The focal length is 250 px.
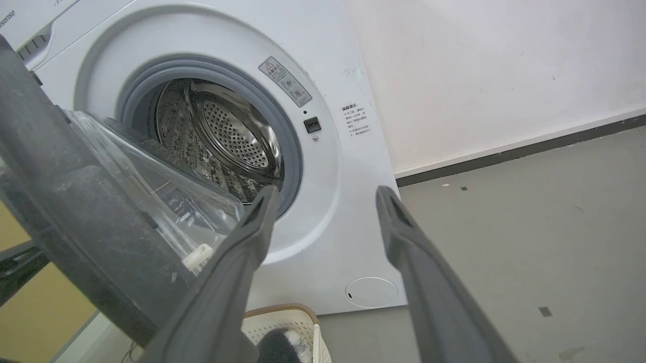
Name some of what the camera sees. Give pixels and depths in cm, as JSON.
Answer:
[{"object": "drum", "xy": [227, 136], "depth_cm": 80.9}, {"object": "washer", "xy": [348, 212], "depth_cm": 43.6}]

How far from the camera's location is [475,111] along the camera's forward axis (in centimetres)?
78.9

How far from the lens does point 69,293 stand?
2.703 ft

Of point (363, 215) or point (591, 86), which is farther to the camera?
point (591, 86)

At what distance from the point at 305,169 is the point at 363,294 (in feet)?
1.056

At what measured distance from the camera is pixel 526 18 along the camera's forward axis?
25.49 inches

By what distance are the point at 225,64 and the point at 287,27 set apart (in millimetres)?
111

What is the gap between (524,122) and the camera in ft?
2.585

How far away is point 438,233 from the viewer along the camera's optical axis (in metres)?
0.723

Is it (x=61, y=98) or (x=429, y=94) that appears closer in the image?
(x=61, y=98)

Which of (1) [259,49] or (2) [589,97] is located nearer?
(1) [259,49]

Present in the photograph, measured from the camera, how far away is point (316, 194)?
0.447 meters

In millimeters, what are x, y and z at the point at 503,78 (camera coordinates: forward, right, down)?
(732, 553, -308)

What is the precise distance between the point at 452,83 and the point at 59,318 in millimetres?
1502

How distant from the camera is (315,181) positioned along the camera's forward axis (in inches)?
17.08

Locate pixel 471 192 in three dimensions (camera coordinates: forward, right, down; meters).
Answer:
(0.813, 0.495, 0.039)

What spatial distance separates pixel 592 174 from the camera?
2.229 ft

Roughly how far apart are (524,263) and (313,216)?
0.505 m
